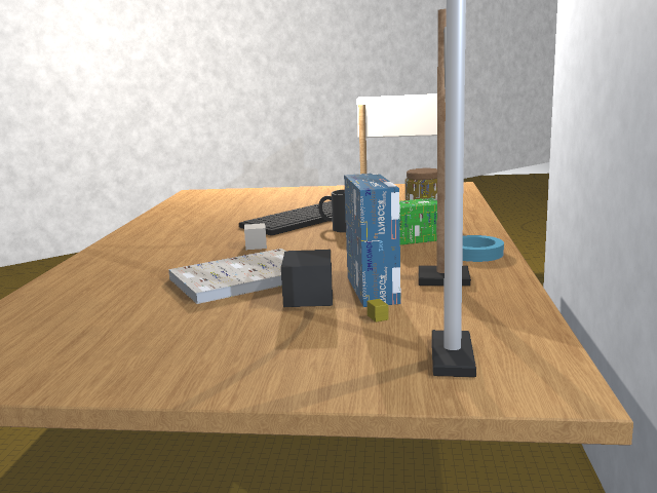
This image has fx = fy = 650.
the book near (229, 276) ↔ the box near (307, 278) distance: 0.184 m
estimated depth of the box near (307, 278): 1.037 m
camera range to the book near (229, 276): 1.153 m
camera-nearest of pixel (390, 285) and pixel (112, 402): Pixel (112, 402)
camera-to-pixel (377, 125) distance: 2.681 m
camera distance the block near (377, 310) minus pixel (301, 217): -0.631 m
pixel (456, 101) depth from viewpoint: 0.754 m
